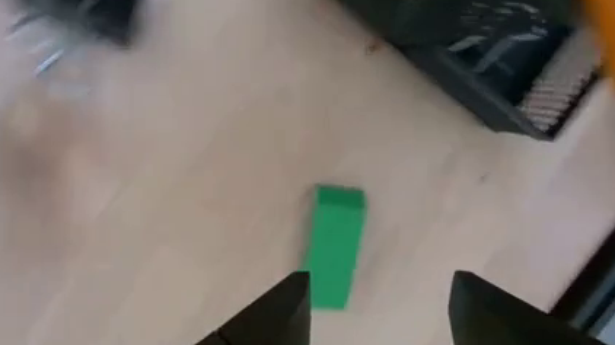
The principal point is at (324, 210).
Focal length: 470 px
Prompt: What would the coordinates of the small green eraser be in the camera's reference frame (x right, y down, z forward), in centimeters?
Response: 0.4, 1.3, 18.2

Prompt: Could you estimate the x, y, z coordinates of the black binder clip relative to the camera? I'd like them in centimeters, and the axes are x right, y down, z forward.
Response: -7.6, -6.3, 14.2

